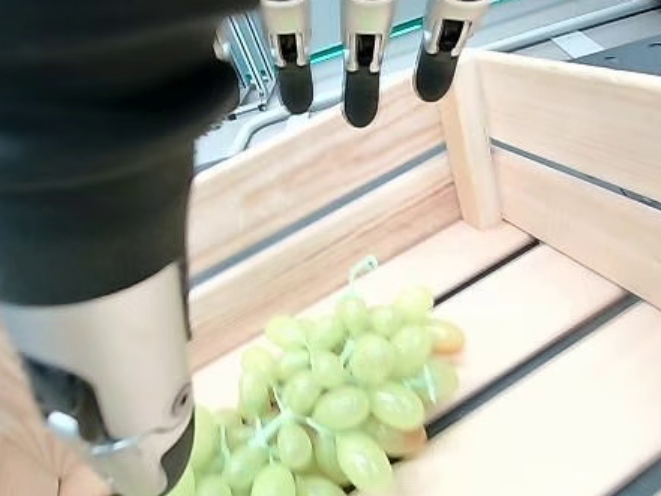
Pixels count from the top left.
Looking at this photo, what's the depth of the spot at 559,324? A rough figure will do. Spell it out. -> Thirty-two centimetres
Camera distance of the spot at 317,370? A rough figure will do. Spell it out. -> Twenty-eight centimetres
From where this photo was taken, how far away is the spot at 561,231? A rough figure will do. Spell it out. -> Thirty-four centimetres
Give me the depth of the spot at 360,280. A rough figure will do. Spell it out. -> Forty centimetres
